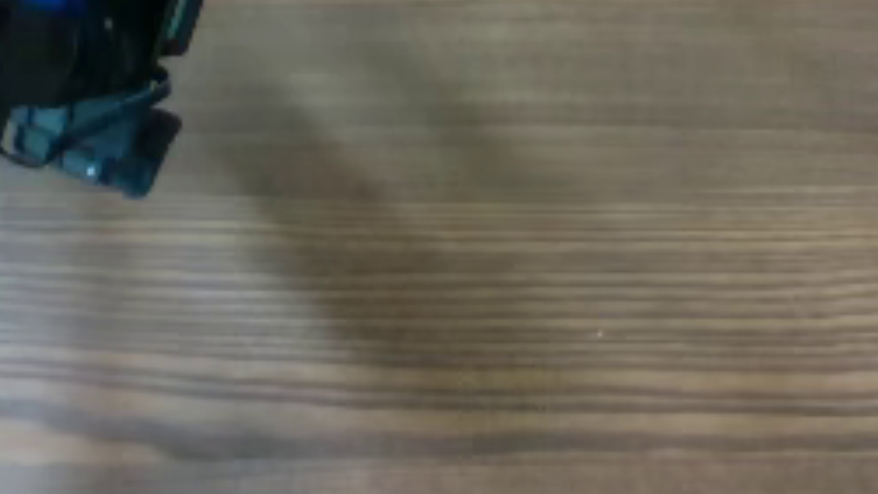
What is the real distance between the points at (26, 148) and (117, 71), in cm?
9.0
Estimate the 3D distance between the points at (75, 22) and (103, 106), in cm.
6.9
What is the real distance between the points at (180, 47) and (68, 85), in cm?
7.1
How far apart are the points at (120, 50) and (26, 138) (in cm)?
9.6
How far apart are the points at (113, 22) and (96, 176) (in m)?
0.096
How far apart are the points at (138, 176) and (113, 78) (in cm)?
6.7
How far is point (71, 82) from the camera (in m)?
0.648
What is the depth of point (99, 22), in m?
0.655
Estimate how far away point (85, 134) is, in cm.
70.4
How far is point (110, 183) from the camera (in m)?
0.732
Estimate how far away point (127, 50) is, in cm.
67.7
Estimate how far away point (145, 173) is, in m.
0.726
